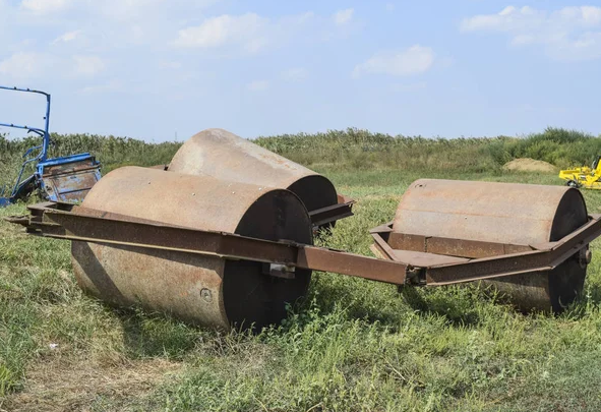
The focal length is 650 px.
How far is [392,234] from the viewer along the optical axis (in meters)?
5.97

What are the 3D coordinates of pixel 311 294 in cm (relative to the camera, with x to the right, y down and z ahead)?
(9, 75, 549)

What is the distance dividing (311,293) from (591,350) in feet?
7.22

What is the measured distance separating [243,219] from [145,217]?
792 millimetres

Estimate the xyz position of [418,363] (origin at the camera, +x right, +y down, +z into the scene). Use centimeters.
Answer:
(78, 104, 425)

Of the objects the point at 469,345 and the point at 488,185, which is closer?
the point at 469,345

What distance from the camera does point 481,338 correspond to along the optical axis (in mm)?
4732

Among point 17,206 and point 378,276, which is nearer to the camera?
point 378,276

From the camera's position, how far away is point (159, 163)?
25.2 m

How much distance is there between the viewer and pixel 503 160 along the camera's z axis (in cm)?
2909

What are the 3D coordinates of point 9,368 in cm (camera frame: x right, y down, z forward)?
(-186, 104, 413)

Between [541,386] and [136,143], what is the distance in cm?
2572

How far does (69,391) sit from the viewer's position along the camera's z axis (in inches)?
155

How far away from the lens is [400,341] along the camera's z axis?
460 cm

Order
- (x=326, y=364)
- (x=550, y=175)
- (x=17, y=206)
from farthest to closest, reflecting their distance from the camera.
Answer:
(x=550, y=175) > (x=17, y=206) > (x=326, y=364)

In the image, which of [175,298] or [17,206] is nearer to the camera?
[175,298]

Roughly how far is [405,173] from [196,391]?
22.0 m

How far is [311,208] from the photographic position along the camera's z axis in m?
7.61

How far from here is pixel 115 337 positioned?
4.82 m

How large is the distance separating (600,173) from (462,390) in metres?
18.7

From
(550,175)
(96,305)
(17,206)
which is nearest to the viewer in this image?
(96,305)

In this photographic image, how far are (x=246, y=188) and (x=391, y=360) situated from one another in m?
1.60

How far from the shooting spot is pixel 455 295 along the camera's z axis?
5814mm
